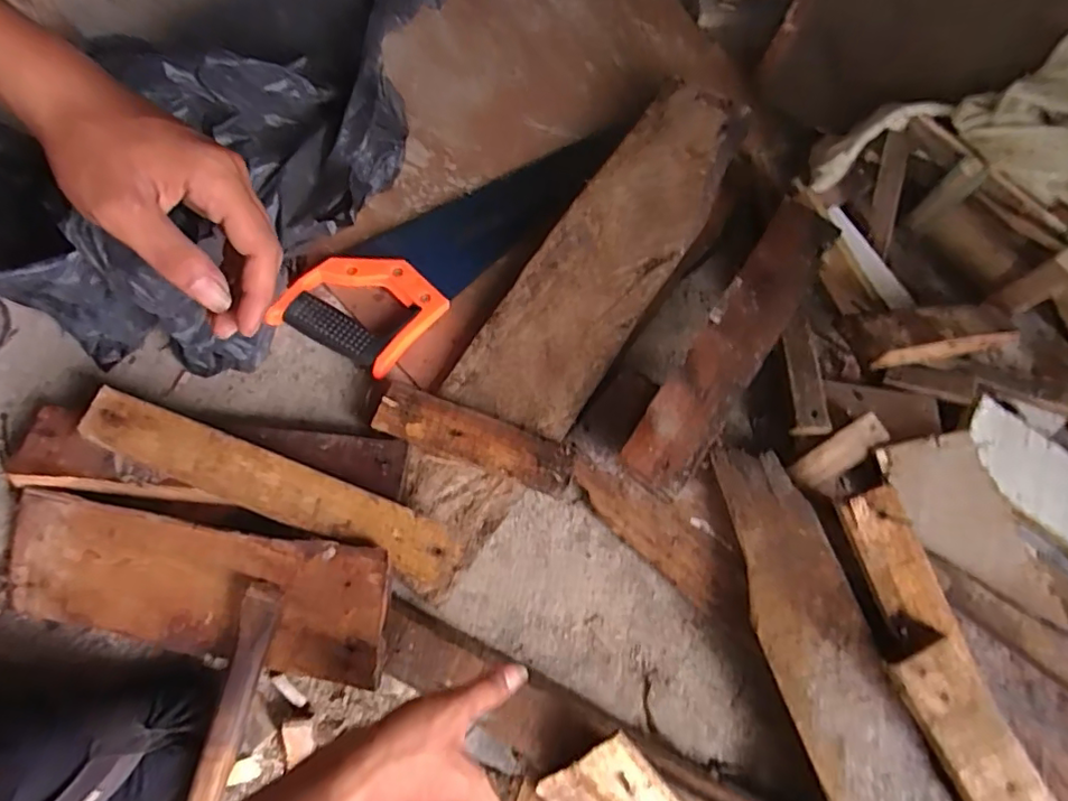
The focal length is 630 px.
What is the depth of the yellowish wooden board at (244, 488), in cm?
49.2
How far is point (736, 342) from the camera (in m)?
0.55
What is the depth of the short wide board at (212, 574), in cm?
49.0
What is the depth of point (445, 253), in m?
0.62
